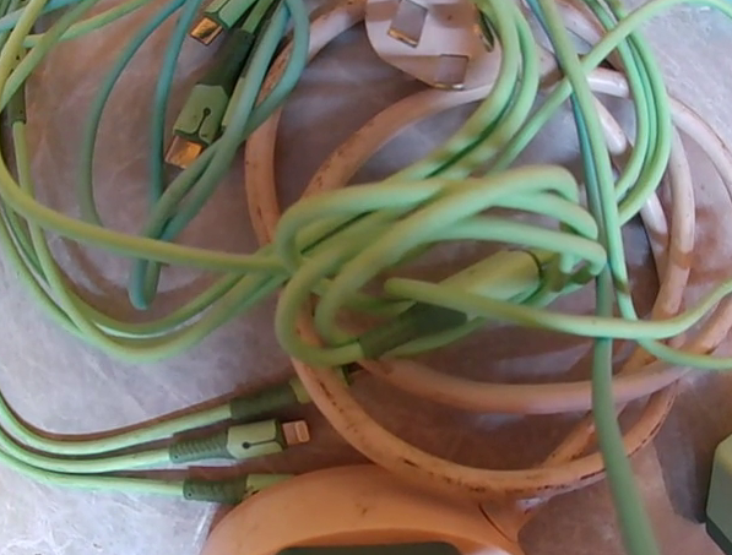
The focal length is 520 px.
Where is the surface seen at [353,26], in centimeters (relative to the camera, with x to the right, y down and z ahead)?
(-0.3, -6.9, 12.9)

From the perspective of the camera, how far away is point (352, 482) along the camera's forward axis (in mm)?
114

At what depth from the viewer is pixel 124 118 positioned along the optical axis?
5.04 inches

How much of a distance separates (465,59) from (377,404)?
0.091 m

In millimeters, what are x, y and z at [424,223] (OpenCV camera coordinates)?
(10, -9, 90)

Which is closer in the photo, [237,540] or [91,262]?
[237,540]

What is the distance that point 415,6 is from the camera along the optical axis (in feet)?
0.382

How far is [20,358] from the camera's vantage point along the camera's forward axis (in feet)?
0.425

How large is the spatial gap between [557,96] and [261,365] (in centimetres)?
10.3

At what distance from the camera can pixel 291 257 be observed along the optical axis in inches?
3.90

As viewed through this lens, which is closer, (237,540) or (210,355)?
(237,540)

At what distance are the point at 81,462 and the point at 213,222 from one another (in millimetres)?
82

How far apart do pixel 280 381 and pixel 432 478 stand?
0.154 feet

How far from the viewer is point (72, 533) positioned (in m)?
0.133

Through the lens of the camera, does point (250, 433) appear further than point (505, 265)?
Yes

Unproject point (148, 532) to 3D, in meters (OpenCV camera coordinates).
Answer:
(-0.068, 0.077, 0.135)

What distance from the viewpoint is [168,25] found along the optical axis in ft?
0.416

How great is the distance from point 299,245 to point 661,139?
0.322ft

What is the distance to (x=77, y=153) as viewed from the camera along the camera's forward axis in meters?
0.128

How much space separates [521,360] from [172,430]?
9.7 centimetres

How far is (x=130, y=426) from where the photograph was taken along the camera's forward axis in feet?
0.434
